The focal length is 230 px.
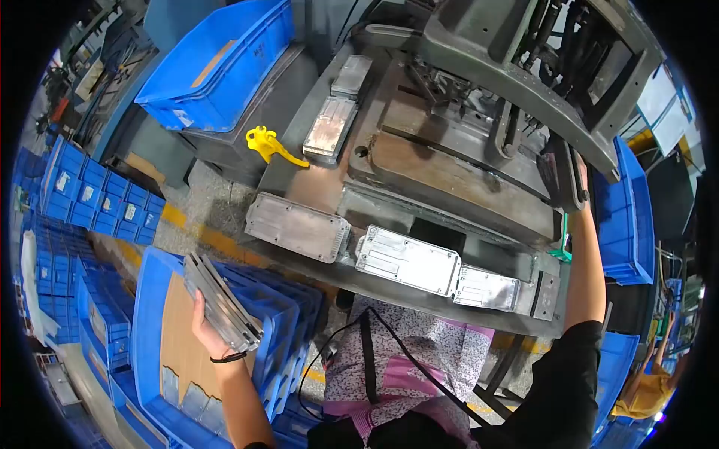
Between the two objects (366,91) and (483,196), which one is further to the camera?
(366,91)

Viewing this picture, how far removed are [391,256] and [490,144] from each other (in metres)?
0.204

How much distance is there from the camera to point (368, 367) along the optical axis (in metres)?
0.440

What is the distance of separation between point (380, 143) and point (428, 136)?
0.267 ft

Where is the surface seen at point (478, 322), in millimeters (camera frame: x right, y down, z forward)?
(218, 176, 360)

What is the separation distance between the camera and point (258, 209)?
33.9cm

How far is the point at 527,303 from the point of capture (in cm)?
41.6

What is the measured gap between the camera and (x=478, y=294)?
377 mm

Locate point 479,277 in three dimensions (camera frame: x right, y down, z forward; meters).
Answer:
(0.221, 0.095, 0.383)

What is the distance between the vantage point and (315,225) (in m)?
0.335

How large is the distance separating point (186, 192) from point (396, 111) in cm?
152.5

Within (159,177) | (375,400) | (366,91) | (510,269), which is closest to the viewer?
(375,400)

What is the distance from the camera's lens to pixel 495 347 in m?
1.022

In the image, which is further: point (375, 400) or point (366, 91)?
point (366, 91)

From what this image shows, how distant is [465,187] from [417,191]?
0.083m

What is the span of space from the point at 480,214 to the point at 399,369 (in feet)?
1.259

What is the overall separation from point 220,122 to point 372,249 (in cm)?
55.8

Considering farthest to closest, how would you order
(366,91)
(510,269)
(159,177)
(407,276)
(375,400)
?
(159,177) → (366,91) → (510,269) → (375,400) → (407,276)

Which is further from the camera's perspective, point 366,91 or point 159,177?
point 159,177

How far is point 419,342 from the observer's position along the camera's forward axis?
20.96 inches

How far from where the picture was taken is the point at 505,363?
0.795 m

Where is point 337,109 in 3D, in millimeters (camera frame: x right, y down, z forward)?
(-51, -257, 458)

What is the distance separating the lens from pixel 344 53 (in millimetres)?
484
